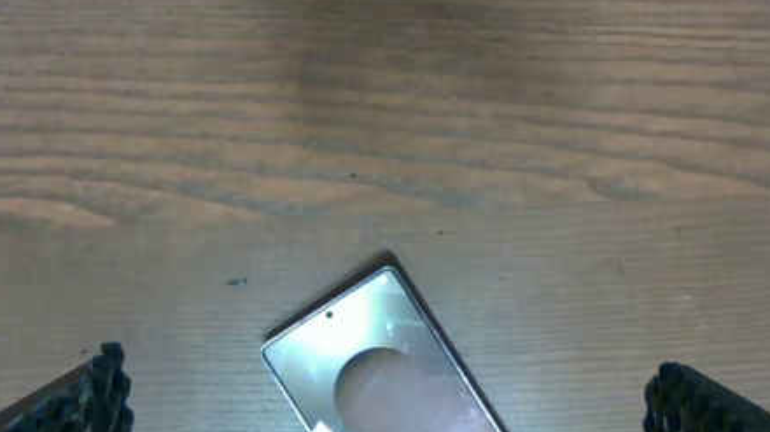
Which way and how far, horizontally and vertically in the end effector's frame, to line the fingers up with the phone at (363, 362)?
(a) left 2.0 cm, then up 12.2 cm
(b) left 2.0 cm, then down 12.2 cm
(b)
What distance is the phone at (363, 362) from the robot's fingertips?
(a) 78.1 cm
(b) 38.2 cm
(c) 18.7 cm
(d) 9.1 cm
(c)
